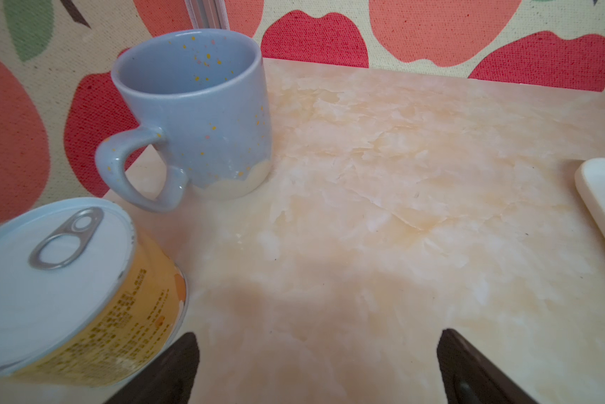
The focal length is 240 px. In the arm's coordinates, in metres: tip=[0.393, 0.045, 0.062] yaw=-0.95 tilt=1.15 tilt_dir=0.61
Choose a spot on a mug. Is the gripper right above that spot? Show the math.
Mug: pixel (188, 80)
Going straight down, the gripper lands at: (313, 363)
Error right in the picture ≈ -0.101 m
Error up in the picture ≈ 0.177 m
Picture right, in the arm's axes = (cos(yaw), sin(yaw)) = (cos(-0.95), sin(-0.95)) = (0.582, -0.813)
Picture up, in the arm's axes = (-sin(yaw), cos(yaw)) = (0.813, 0.582)
Move = error right × picture right + error up × picture up = -0.101 × (0.582, -0.813) + 0.177 × (0.813, 0.582) = (0.085, 0.185) m
Goal = tip + move = (0.393, 0.045) + (0.085, 0.185) = (0.478, 0.230) m
Length of the move = √(0.085² + 0.185²) = 0.204 m
Lined up (within 0.02 m)? 0.204 ≥ 0.02, so no
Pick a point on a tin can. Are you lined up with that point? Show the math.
Tin can: pixel (84, 289)
Going straight down, the gripper lands at: (313, 363)
Error right in the picture ≈ -0.098 m
Error up in the picture ≈ 0.018 m
Picture right, in the arm's axes = (cos(yaw), sin(yaw)) = (cos(-0.95), sin(-0.95)) = (0.582, -0.813)
Picture up, in the arm's axes = (-sin(yaw), cos(yaw)) = (0.813, 0.582)
Move = error right × picture right + error up × picture up = -0.098 × (0.582, -0.813) + 0.018 × (0.813, 0.582) = (-0.042, 0.090) m
Goal = tip + move = (0.393, 0.045) + (-0.042, 0.090) = (0.351, 0.135) m
Length of the move = √((-0.042)² + 0.090²) = 0.099 m
Lined up (within 0.02 m)? 0.099 ≥ 0.02, so no
